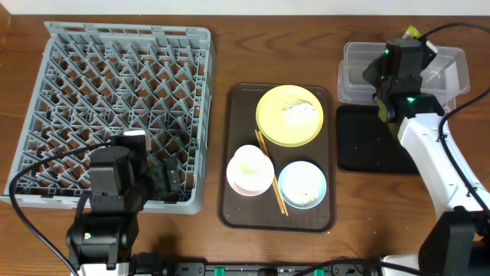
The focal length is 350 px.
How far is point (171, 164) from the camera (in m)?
0.653
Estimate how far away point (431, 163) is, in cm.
49.4
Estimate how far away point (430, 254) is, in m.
0.462
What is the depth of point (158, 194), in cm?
64.8
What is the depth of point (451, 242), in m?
0.417
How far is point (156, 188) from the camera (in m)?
0.644
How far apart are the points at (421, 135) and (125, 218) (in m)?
0.451
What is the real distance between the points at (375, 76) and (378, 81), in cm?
4.1
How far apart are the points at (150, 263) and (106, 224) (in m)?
0.246
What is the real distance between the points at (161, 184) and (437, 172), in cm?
44.9
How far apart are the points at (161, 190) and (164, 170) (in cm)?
4.0
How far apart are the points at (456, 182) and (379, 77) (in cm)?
30.5
